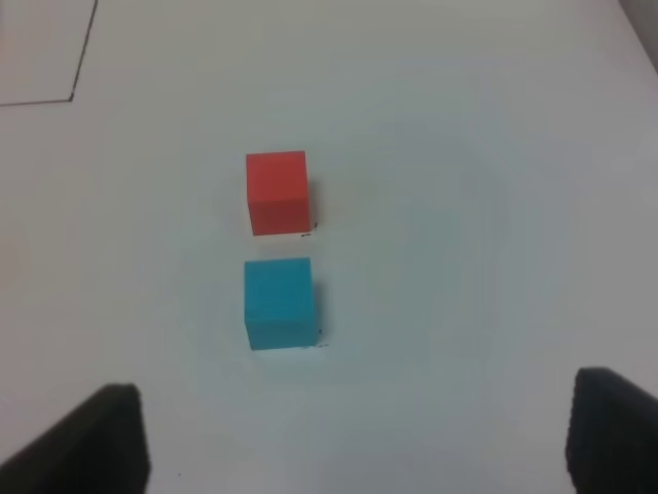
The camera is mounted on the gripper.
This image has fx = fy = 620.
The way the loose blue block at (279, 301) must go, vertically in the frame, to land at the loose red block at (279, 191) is up.
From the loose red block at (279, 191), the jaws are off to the right as seen in the photo.
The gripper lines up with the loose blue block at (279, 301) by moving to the left.
